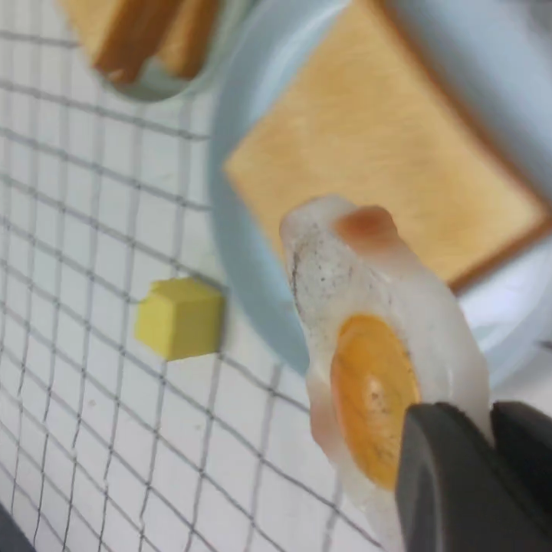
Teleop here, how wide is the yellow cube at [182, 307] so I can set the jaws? about 4.8 centimetres
